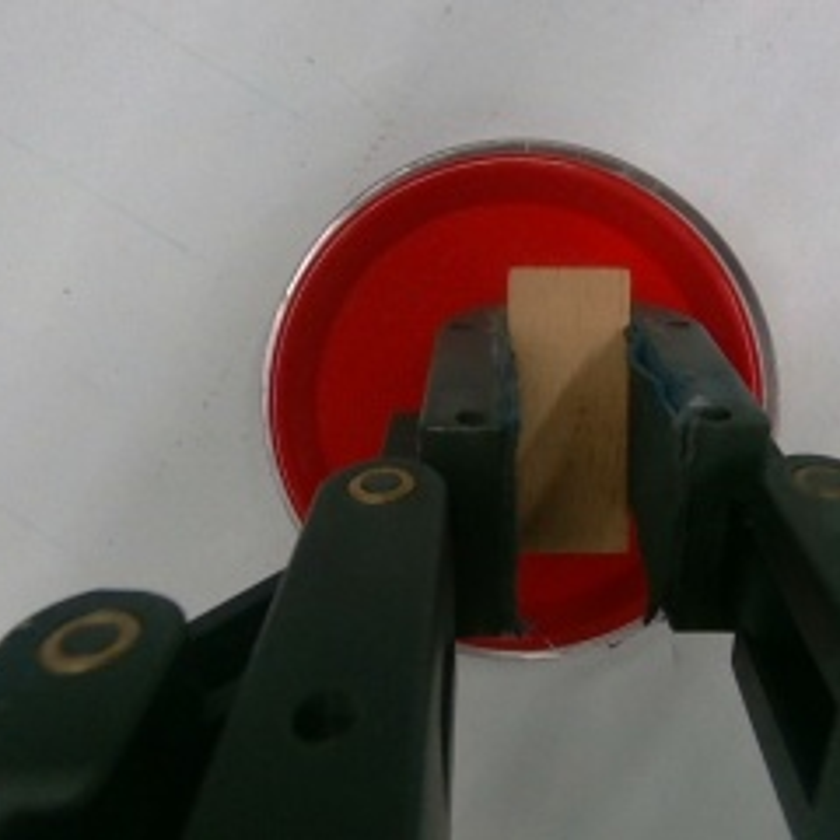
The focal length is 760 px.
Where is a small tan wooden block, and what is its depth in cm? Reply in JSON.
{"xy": [568, 302], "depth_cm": 9.5}
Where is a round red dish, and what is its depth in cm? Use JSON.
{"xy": [495, 208], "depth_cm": 11.5}
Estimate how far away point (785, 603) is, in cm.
7.0
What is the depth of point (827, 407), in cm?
12.4
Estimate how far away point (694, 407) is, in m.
0.07
